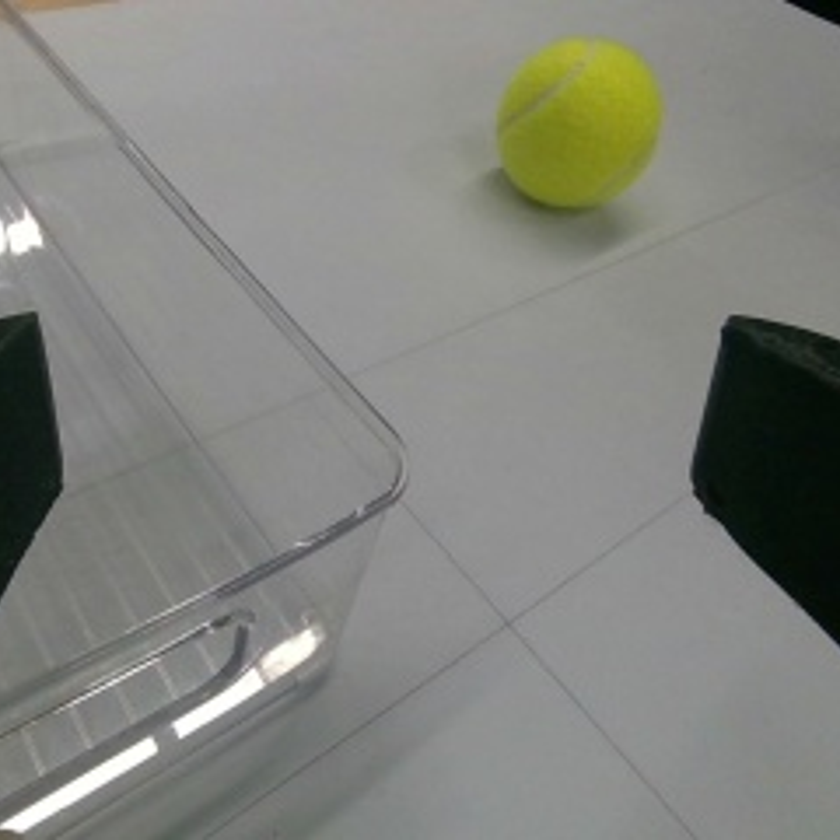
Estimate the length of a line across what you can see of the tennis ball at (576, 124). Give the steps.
Actual size ≈ 6.2 cm
Edge pixels: (498, 124), (659, 124)
Size in pixels = 659 - 498 = 161 px
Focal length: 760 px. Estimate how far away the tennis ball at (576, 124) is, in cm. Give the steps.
Distance from the camera = focal length × actual size / size in pixels = 760 × 6.2 / 161 = 29.3 cm
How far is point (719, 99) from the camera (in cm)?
44.2
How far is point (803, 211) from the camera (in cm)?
36.8
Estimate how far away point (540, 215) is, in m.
0.33
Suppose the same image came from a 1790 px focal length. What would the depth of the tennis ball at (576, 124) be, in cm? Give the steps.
Distance from the camera = focal length × actual size / size in pixels = 1790 × 6.2 / 161 = 68.9 cm
